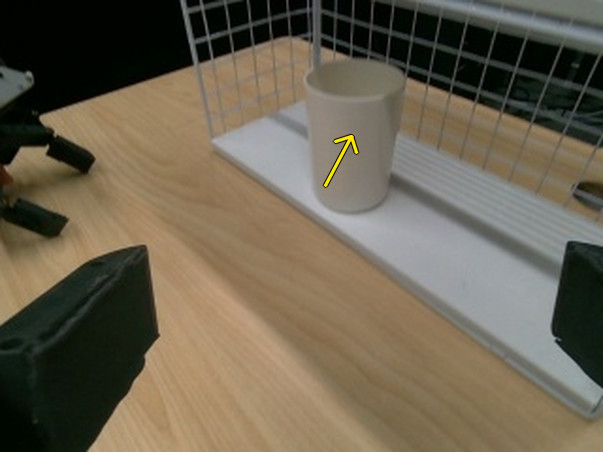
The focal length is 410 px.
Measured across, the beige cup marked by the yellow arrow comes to six centimetres.
